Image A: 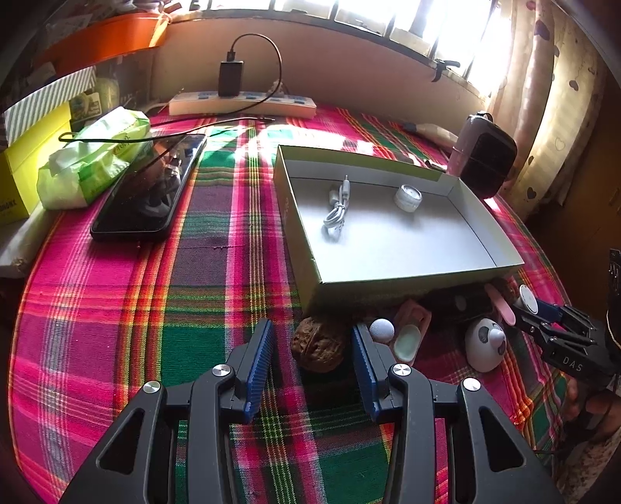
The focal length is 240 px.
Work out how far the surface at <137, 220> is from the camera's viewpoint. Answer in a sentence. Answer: The depth of the surface at <137, 220> is 14.0 cm.
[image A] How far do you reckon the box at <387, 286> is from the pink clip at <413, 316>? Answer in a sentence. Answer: The Euclidean distance from the box at <387, 286> to the pink clip at <413, 316> measures 2.6 cm.
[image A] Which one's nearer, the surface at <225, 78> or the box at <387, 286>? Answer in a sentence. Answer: Of the two, the surface at <225, 78> and the box at <387, 286>, the one nearest the camera is the box at <387, 286>.
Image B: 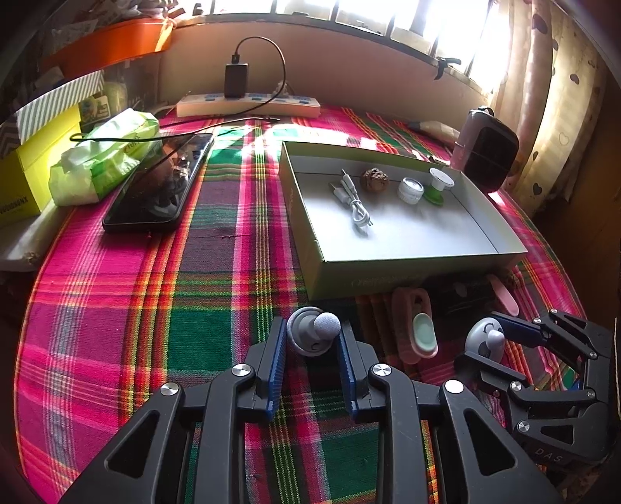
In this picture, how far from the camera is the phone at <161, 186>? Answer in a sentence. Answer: Judging by eye, the phone at <161, 186> is 17.0 cm from the camera.
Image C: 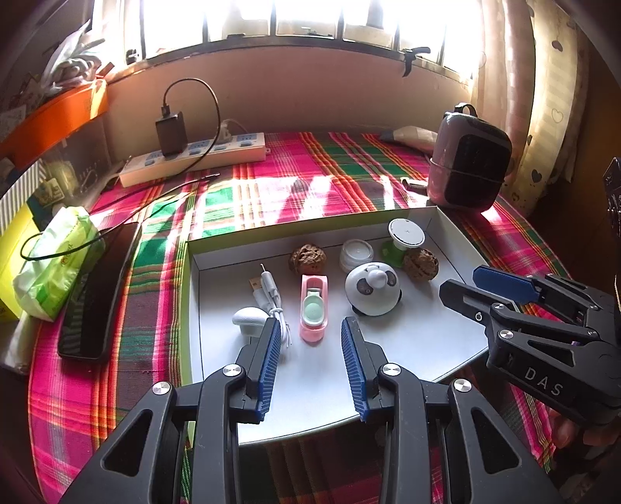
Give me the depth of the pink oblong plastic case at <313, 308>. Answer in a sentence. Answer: The scene depth at the pink oblong plastic case at <313, 308> is 14.9 cm.
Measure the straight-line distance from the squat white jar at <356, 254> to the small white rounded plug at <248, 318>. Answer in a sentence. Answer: Measured point to point, the squat white jar at <356, 254> and the small white rounded plug at <248, 318> are 9.7 cm apart.
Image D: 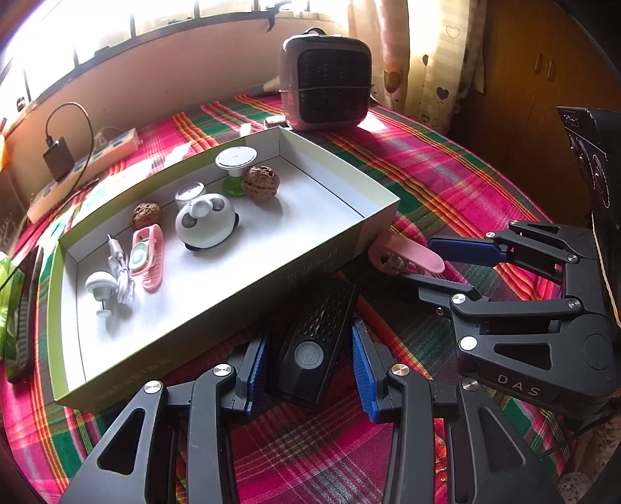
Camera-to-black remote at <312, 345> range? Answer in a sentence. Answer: Seen from the camera, the black remote at <312, 345> lies at a depth of 10.3 cm.
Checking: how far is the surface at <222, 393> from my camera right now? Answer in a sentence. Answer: The camera is separated from the surface at <222, 393> by 7.1 cm.
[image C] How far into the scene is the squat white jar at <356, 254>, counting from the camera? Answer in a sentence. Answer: The squat white jar at <356, 254> lies at roughly 18.7 cm from the camera.
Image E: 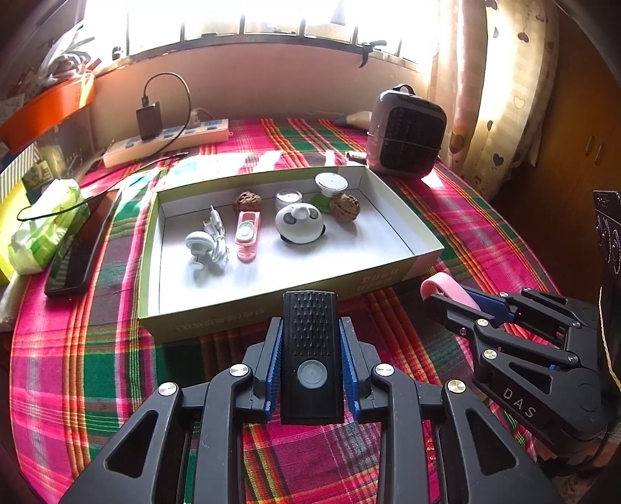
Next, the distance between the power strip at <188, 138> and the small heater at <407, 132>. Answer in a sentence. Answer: The power strip at <188, 138> and the small heater at <407, 132> sit about 34.9 cm from each other.
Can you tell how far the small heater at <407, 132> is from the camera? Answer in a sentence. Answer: The small heater at <407, 132> is at a depth of 27.5 cm.
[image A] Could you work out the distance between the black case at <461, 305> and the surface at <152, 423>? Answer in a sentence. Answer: In the real scene, the black case at <461, 305> and the surface at <152, 423> are separated by 17.9 cm, point to point.
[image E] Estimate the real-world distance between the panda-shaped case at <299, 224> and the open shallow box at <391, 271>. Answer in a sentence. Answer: The real-world distance between the panda-shaped case at <299, 224> and the open shallow box at <391, 271> is approximately 9.0 cm.
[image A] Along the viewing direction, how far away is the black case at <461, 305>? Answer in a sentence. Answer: Measured from the camera, the black case at <461, 305> is 14.0 cm away.
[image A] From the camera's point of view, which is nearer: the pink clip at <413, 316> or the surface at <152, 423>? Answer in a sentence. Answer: Of the pink clip at <413, 316> and the surface at <152, 423>, the one in front from the camera's view is the surface at <152, 423>.
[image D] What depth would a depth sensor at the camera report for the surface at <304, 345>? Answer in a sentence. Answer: Measured from the camera, the surface at <304, 345> is 10.3 cm away.
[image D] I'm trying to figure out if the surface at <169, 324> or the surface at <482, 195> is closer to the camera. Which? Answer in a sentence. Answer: Comparing the surface at <169, 324> and the surface at <482, 195>, the smaller distance from the camera belongs to the surface at <169, 324>.
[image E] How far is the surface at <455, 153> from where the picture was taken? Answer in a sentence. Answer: The distance between the lens and the surface at <455, 153> is 43.4 cm.
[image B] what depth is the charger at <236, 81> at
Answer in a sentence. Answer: The camera sees the charger at <236, 81> at a depth of 30.4 cm.
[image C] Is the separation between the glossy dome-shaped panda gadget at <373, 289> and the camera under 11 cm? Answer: No.
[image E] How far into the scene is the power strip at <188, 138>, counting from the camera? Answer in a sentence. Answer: The camera sees the power strip at <188, 138> at a depth of 33.2 cm.
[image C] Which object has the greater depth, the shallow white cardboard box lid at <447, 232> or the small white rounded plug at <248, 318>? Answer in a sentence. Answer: Between the shallow white cardboard box lid at <447, 232> and the small white rounded plug at <248, 318>, the one lying at greater depth is the shallow white cardboard box lid.
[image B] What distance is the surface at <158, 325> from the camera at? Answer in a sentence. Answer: The scene depth at the surface at <158, 325> is 11.3 cm.
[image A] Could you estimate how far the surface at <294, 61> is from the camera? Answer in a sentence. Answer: The distance from the camera to the surface at <294, 61> is 38.8 cm.
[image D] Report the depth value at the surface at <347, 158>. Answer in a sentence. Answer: Seen from the camera, the surface at <347, 158> lies at a depth of 23.7 cm.
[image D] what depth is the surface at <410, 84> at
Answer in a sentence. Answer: From the lens, the surface at <410, 84> is about 59.3 cm away.
